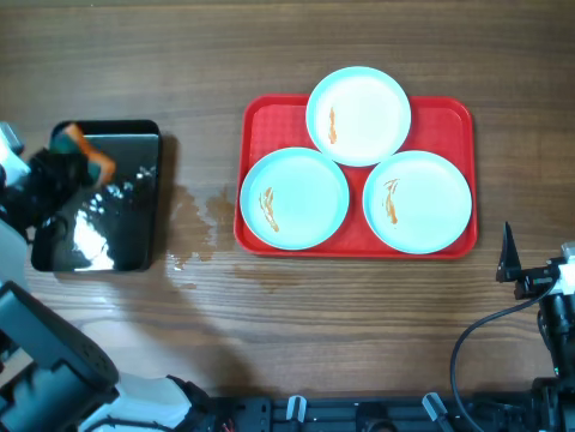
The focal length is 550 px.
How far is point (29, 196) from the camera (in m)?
0.710
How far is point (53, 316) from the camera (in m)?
0.466
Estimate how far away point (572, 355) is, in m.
0.627
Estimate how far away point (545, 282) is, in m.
0.682
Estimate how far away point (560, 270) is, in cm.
68.4
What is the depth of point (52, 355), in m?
0.441
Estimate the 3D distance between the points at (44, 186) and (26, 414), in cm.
38.7
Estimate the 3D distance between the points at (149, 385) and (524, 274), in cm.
47.0
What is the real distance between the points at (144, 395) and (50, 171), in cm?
33.6
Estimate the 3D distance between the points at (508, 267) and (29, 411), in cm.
53.1
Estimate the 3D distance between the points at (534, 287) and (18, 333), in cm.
55.2
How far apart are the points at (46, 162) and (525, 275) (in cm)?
64.2
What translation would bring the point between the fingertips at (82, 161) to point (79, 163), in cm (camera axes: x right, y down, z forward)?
0.2, 0.5, -1.1
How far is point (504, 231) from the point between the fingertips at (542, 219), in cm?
5.4
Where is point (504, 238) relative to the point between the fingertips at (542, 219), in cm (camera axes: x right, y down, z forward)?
-5.1, 2.6, -0.1
